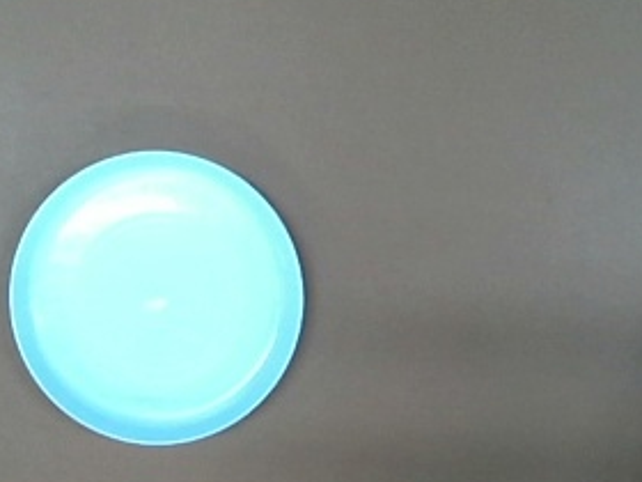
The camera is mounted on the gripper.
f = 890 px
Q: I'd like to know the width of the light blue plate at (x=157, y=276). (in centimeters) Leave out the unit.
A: 18.7
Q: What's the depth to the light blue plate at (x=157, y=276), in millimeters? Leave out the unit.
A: 574
